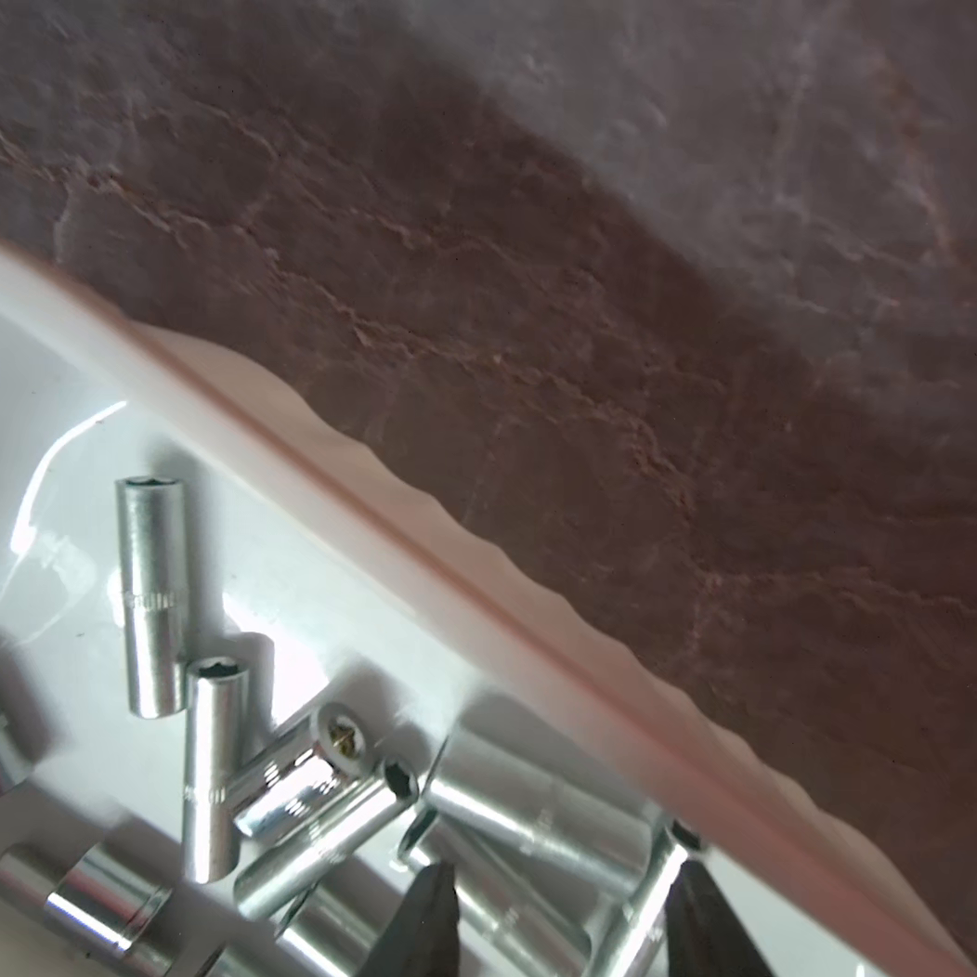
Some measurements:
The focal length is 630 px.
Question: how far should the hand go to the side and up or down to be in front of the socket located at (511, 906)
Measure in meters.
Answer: 0.010 left, then 0.041 down

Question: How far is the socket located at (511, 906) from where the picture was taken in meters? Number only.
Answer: 0.140

